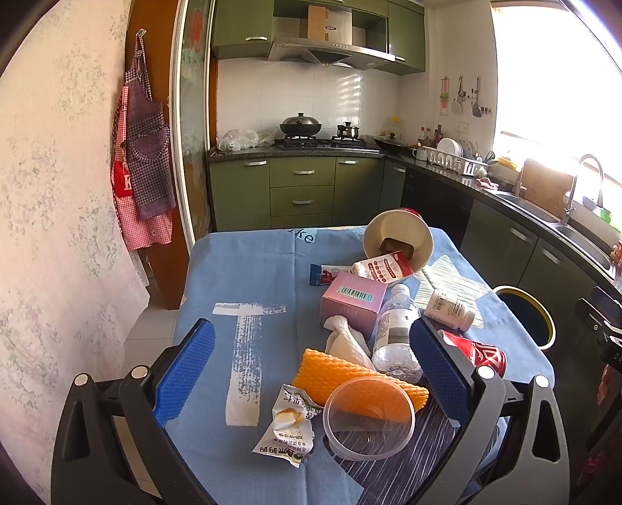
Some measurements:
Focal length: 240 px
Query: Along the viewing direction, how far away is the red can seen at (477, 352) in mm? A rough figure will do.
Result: 228
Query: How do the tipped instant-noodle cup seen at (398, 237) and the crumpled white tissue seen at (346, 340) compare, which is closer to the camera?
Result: crumpled white tissue
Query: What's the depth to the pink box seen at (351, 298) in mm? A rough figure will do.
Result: 311
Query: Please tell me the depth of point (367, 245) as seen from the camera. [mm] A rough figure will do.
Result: 467
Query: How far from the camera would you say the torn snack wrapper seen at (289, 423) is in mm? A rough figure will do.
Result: 187
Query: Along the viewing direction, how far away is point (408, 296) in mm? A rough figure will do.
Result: 354
